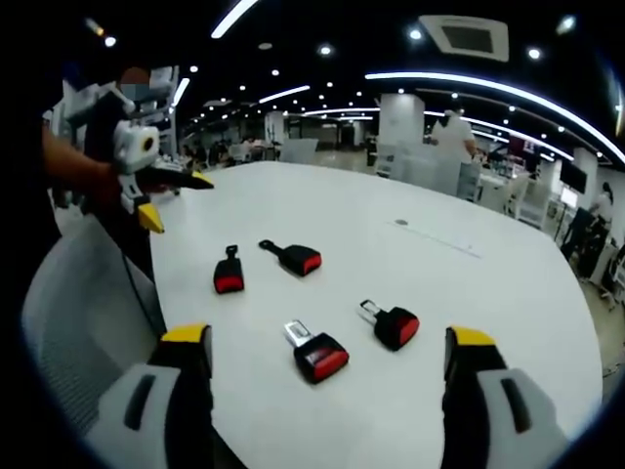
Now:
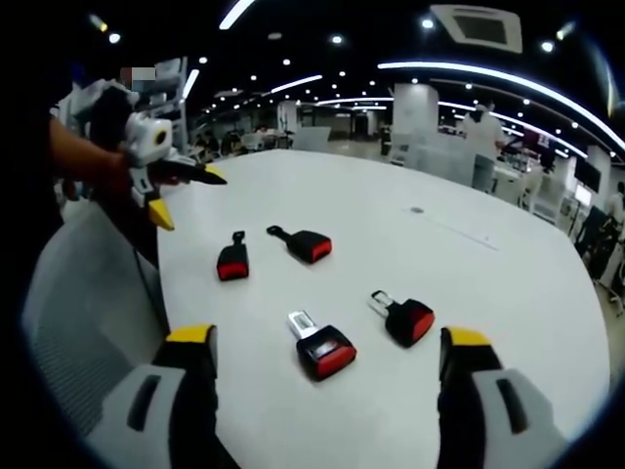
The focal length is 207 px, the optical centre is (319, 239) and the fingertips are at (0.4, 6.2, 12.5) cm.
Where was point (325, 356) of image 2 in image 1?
[321, 360]
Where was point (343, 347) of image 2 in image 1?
[336, 352]
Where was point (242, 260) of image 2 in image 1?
[237, 273]
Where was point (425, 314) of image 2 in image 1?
[409, 320]
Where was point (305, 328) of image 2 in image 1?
[300, 337]
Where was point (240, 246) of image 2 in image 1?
[234, 260]
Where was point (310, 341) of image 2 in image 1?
[305, 348]
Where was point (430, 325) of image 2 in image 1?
[415, 331]
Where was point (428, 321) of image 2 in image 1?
[413, 327]
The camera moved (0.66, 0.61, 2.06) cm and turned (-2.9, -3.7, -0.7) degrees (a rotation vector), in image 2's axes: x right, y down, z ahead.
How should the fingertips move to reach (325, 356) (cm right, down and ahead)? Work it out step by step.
In image 1: (321, 360)
Lens distortion: too large to triangulate
Depth ≈ 17.6 cm
Right of the camera ≈ 0.6 cm
Down from the camera ≈ 11.2 cm
From the fingertips = (right, down, depth) − fingertips = (0.6, 11.2, 17.6) − (0.4, 6.2, 12.5) = (0.2, 5.0, 5.1) cm
Between the fingers? no
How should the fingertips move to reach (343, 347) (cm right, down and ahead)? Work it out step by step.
In image 1: (336, 352)
Lens distortion: too large to triangulate
Depth ≈ 18.5 cm
Right of the camera ≈ 2.4 cm
Down from the camera ≈ 10.7 cm
From the fingertips = (right, down, depth) − fingertips = (2.4, 10.7, 18.5) − (0.4, 6.2, 12.5) = (2.0, 4.5, 6.0) cm
Between the fingers? no
